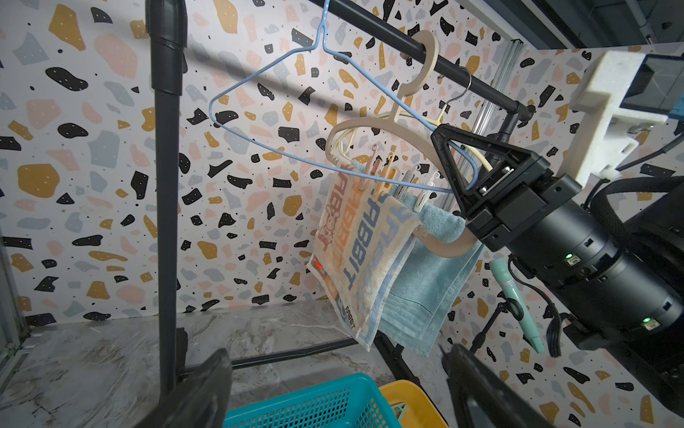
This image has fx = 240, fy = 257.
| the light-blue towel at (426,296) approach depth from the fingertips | 22.9 centimeters |
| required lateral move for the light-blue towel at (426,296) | right |
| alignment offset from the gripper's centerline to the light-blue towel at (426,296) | 14.1 centimeters right and 18.3 centimeters down |
